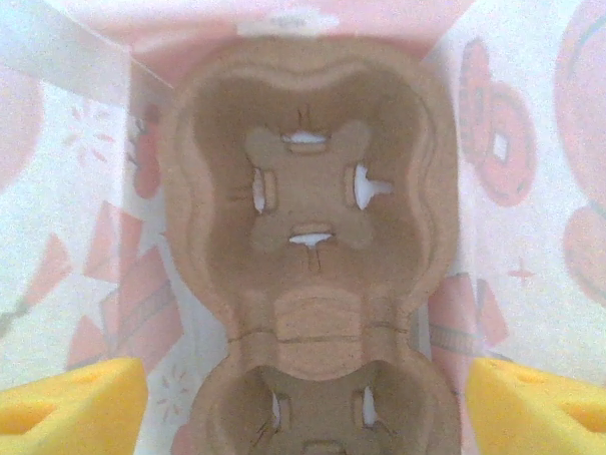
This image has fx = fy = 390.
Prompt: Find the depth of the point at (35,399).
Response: Roughly 2.8 in from the viewpoint.

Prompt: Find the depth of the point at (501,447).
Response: Roughly 3.1 in from the viewpoint.

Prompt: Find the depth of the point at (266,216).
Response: Roughly 7.1 in from the viewpoint.

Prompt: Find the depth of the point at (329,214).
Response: Roughly 7.1 in from the viewpoint.

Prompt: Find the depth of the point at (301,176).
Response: Roughly 7.0 in from the viewpoint.

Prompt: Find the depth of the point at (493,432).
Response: Roughly 3.2 in from the viewpoint.

